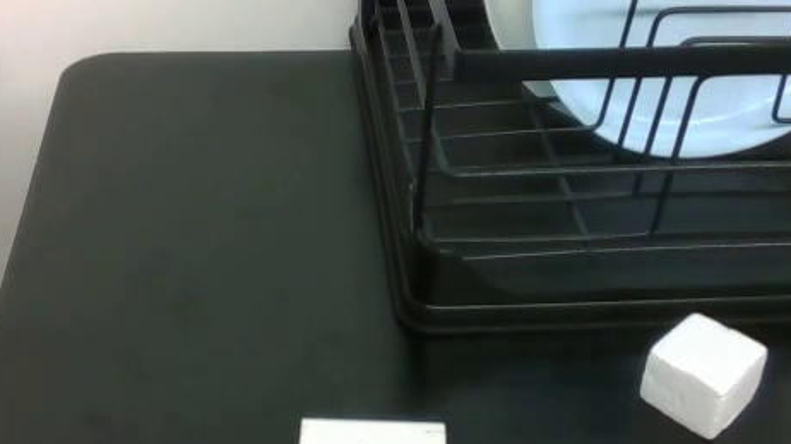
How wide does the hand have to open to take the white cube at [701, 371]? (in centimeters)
~4.7 centimeters.
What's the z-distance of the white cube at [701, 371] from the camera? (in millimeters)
~417 millimeters.
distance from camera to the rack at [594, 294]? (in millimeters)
~469 millimeters.
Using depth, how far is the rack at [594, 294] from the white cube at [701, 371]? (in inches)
~2.7 inches.
